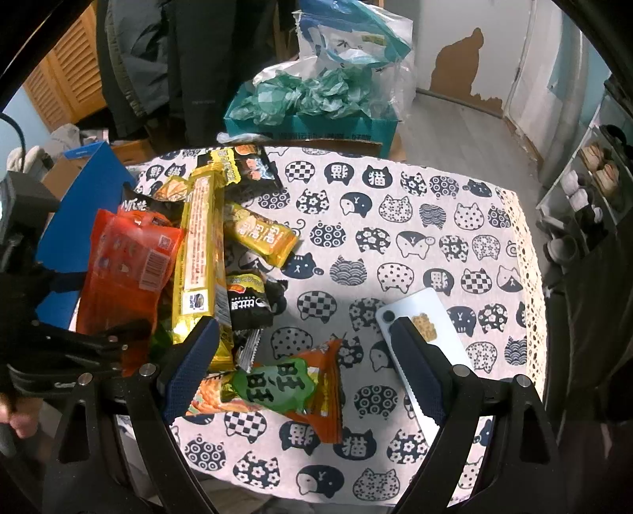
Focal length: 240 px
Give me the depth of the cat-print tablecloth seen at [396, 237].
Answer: 27.4 centimetres
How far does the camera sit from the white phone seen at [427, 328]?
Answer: 21.4 centimetres
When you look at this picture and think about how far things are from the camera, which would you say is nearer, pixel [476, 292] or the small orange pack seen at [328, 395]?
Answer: the small orange pack seen at [328, 395]
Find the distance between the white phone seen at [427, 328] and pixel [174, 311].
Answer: 22.3 centimetres
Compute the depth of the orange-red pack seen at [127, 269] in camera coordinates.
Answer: 15.4 centimetres
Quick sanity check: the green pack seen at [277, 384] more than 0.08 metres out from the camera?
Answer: yes
